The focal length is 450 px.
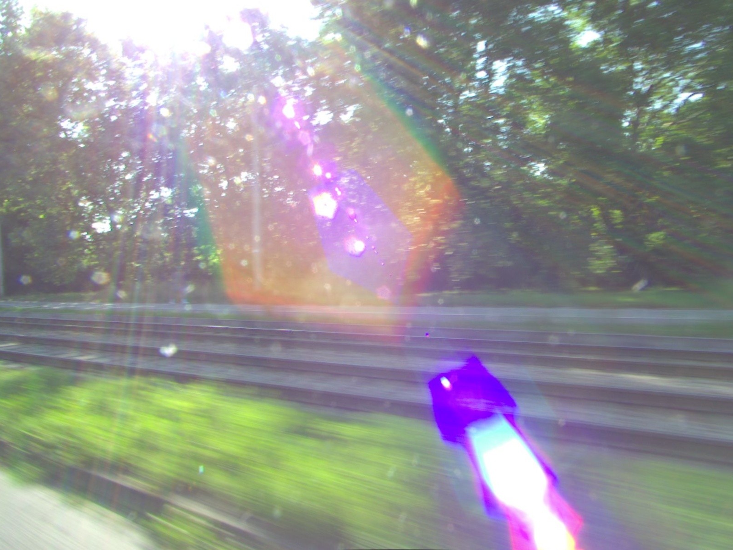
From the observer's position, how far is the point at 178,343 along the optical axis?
34.0 feet

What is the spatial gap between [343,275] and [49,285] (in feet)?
99.6

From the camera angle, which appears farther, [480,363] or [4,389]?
[480,363]

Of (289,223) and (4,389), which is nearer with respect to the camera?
(4,389)

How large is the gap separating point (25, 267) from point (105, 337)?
39972 mm

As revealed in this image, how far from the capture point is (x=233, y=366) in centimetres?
778

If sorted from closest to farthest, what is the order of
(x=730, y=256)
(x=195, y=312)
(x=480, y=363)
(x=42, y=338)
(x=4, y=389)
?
1. (x=4, y=389)
2. (x=480, y=363)
3. (x=42, y=338)
4. (x=195, y=312)
5. (x=730, y=256)

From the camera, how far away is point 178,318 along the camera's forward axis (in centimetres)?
1469

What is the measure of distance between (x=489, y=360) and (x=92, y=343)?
8.50m

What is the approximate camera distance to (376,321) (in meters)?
11.3

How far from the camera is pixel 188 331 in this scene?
13125 millimetres

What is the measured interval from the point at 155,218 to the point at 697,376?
3053 centimetres

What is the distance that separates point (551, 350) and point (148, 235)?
32.8m

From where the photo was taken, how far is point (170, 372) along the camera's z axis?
7.50 meters

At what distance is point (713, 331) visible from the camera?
7.78 metres

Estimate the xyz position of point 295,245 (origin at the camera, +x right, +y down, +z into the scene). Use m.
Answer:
(-5.04, -2.01, 32.47)

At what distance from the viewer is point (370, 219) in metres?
27.6

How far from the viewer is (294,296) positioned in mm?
19605

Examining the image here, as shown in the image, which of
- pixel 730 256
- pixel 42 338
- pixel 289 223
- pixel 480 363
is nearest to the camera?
pixel 480 363

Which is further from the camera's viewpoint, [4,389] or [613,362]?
[613,362]

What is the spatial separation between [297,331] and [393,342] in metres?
3.38

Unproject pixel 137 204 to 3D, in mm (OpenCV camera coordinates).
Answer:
(-14465, -4285, 29510)

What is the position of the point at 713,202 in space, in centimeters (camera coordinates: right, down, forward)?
(1549, -310, 1918)
